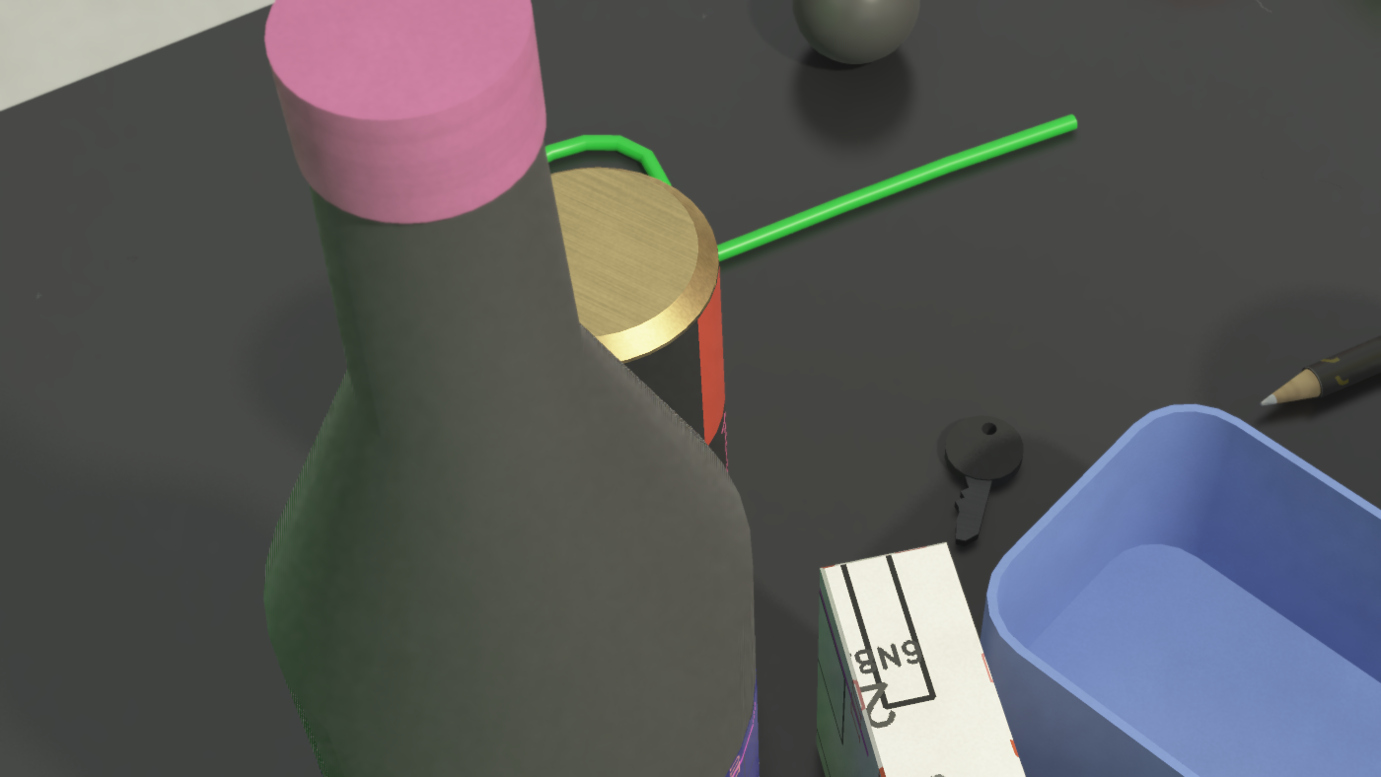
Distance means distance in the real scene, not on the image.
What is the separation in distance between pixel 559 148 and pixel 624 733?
34.4cm

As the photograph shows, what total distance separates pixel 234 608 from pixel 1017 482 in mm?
205

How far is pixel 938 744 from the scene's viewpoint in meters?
0.424

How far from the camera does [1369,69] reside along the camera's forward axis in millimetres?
643

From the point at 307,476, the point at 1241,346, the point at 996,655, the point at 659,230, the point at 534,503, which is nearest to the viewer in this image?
the point at 534,503

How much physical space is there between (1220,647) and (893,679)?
128 mm

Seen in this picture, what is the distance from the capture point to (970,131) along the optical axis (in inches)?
24.96

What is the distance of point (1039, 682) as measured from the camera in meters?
0.462

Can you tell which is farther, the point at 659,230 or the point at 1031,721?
the point at 1031,721

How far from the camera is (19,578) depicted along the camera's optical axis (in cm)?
55.4

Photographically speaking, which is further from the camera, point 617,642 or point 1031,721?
point 1031,721

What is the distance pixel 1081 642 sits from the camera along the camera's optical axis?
52.7cm

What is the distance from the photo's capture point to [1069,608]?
533 millimetres

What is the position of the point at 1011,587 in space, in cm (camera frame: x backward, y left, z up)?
(-48.6, -7.3, -4.5)

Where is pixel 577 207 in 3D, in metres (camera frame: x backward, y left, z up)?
(-0.444, 0.023, 0.038)

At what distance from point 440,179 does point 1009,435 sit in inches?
13.60

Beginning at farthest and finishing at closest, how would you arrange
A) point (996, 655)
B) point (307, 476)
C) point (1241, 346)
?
point (1241, 346), point (996, 655), point (307, 476)

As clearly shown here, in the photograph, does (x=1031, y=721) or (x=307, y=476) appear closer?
(x=307, y=476)

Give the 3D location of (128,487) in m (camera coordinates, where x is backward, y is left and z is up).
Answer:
(-0.569, 0.150, -0.026)

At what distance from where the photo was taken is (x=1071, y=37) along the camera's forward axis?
65.5 centimetres

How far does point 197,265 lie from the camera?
0.614 meters

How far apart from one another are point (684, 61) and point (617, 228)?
0.226 meters

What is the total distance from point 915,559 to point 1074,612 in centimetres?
9.7
